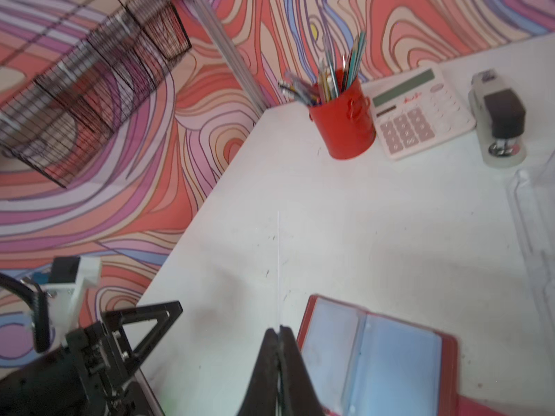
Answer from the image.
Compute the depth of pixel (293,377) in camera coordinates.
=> 6.7 cm
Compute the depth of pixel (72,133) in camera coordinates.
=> 47.4 cm
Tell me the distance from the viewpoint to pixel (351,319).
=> 26.9 cm
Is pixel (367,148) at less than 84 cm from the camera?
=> yep
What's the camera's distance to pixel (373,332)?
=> 25.3 cm
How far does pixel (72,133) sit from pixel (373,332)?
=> 62.9 cm
